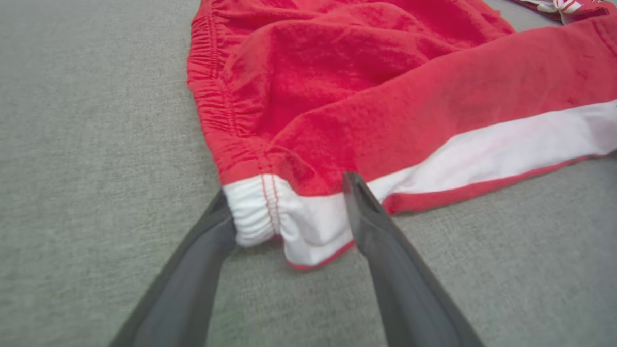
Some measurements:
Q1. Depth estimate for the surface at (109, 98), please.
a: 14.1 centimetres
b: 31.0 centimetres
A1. a: 14.1 centimetres

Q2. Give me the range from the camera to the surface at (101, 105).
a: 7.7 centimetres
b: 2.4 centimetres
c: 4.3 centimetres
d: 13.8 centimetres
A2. d: 13.8 centimetres

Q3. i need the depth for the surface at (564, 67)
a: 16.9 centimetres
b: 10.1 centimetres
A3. a: 16.9 centimetres

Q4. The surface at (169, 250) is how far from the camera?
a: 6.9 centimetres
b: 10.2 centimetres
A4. b: 10.2 centimetres

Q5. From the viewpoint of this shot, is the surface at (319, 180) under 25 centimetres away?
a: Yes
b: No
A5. a: Yes

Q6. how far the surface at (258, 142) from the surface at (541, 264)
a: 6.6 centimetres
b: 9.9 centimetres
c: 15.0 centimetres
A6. c: 15.0 centimetres

